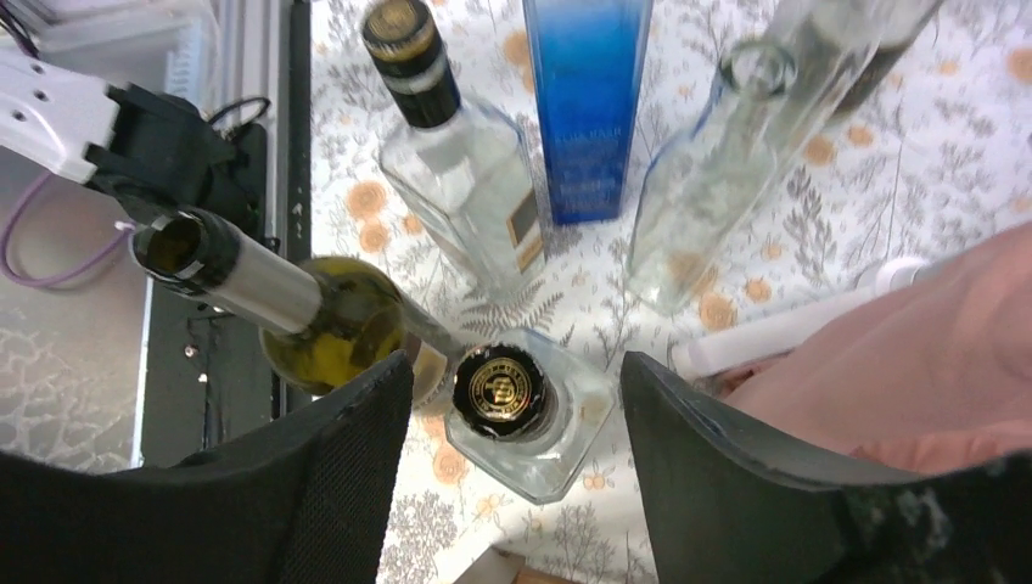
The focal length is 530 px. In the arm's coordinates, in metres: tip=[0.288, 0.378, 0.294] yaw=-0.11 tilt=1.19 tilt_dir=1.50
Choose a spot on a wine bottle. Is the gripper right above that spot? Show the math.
Wine bottle: at (335, 316)
Where the gripper would land: (520, 366)
Offset right in the picture ≈ -0.091 m
Offset up in the picture ≈ 0.036 m
Picture right, in the arm's axes = (cos(yaw), sin(yaw)) = (cos(-0.11), sin(-0.11)) = (0.994, -0.110)
Picture up, in the arm's axes = (-sin(yaw), cos(yaw)) = (0.110, 0.994)
Move = offset right × picture right + offset up × picture up = -0.091 × (0.994, -0.110) + 0.036 × (0.110, 0.994) = (-0.086, 0.046) m
New position = tip + move = (0.288, 0.378) + (-0.086, 0.046) = (0.202, 0.424) m
Length of the move = √((-0.086)² + 0.046²) = 0.098 m
Lined up (within 0.02 m)? 0.098 ≥ 0.02, so no
